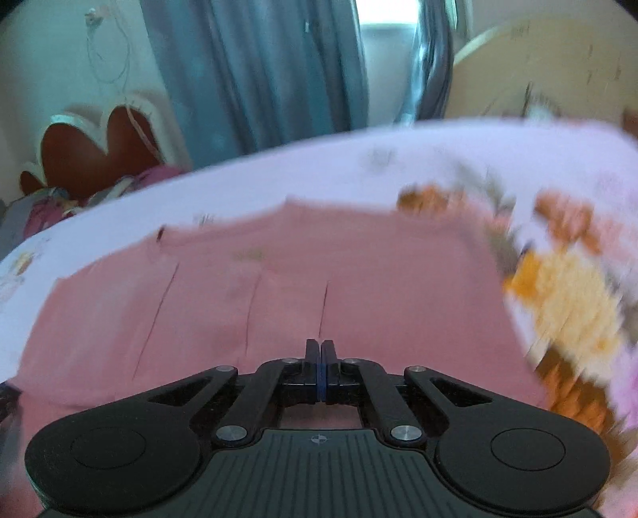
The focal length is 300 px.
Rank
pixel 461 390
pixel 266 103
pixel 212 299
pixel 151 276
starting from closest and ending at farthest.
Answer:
pixel 461 390 < pixel 212 299 < pixel 151 276 < pixel 266 103

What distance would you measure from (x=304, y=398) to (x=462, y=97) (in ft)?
4.524

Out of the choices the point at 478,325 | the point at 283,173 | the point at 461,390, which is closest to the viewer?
the point at 461,390

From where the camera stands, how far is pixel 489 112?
105.0 cm

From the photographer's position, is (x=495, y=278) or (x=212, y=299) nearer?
(x=495, y=278)

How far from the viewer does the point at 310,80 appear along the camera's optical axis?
1017 millimetres

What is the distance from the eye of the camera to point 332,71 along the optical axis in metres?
0.969

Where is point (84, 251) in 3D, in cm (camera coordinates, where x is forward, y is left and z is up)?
(37.8, 39.1, 3.9)

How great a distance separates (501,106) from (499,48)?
28.8 cm

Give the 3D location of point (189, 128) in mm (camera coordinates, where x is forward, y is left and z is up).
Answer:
(1136, 590, 663)

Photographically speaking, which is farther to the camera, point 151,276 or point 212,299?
point 151,276

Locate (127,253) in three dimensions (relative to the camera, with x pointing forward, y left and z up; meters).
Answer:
(0.331, 0.252, 0.028)

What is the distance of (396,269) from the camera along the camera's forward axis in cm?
23.1

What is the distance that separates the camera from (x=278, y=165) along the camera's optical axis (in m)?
0.407

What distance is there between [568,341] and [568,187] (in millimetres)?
243

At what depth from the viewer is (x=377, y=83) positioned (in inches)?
41.56

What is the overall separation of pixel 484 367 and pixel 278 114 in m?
1.256

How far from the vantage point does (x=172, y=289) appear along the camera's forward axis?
0.852 ft

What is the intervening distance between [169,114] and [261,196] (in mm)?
1227

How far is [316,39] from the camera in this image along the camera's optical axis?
87.3 centimetres

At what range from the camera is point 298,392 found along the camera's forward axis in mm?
90

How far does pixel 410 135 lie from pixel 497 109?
107.4 centimetres

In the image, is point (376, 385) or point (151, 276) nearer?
point (376, 385)
